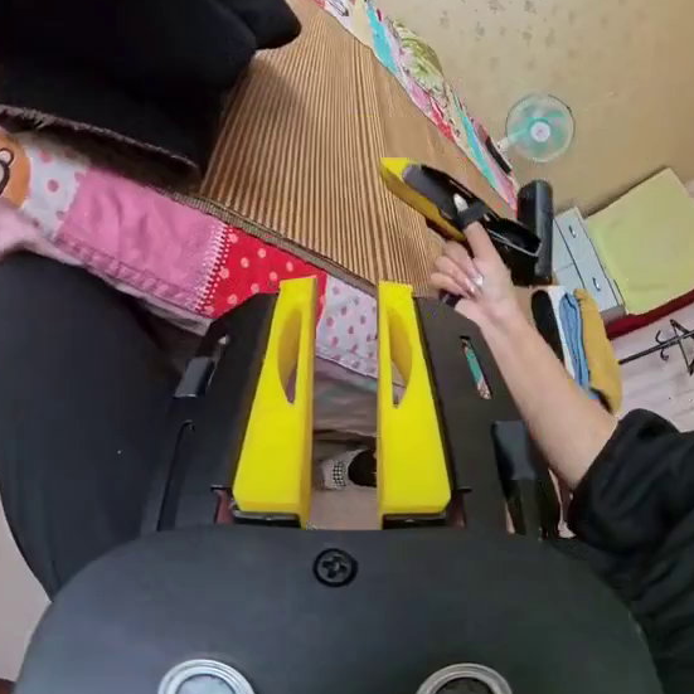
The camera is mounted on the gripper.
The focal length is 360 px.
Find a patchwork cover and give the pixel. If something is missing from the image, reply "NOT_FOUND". (131, 228)
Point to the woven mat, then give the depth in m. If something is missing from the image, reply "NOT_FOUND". (306, 137), 0.5 m
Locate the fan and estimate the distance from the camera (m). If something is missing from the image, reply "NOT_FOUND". (539, 127), 1.6 m
